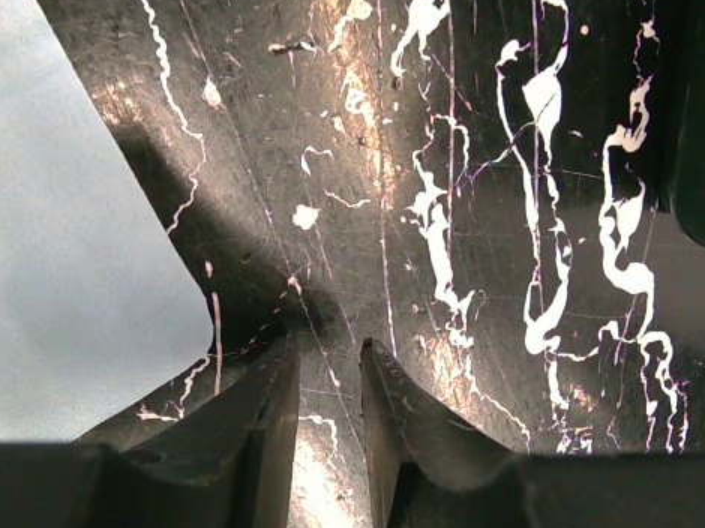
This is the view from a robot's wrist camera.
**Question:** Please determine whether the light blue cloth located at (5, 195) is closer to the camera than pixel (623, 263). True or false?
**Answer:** true

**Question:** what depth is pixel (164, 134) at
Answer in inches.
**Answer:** ~4.7 inches

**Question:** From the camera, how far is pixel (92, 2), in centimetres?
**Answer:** ~10.7 centimetres

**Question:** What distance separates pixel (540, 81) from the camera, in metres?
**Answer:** ~0.167 metres

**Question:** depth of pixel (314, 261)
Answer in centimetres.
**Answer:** ~14.8 centimetres

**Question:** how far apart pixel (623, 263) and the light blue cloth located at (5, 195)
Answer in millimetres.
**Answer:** ~194 millimetres

